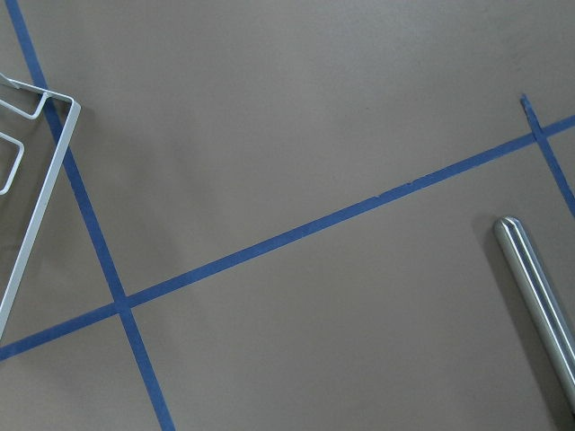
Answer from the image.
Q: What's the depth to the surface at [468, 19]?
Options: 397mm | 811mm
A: 397mm
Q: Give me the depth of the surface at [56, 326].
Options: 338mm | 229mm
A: 338mm
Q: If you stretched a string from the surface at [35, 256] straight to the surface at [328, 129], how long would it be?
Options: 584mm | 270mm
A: 270mm
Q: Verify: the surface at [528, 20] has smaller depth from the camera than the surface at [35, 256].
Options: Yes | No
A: No
